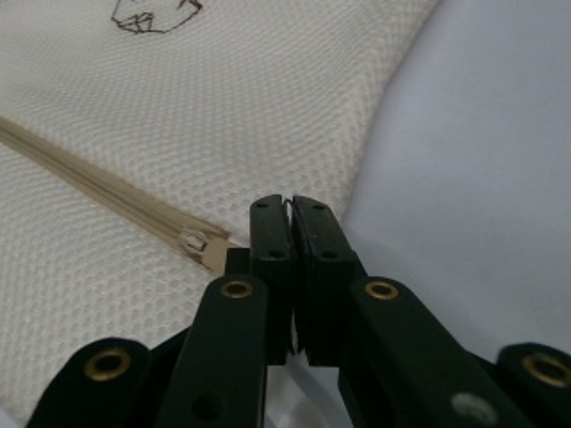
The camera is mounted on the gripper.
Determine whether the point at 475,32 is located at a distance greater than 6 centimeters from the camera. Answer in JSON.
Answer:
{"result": true}
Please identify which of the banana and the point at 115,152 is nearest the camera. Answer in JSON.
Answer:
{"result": null}
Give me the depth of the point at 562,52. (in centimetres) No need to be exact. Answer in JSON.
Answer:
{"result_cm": 15}
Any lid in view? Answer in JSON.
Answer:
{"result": false}
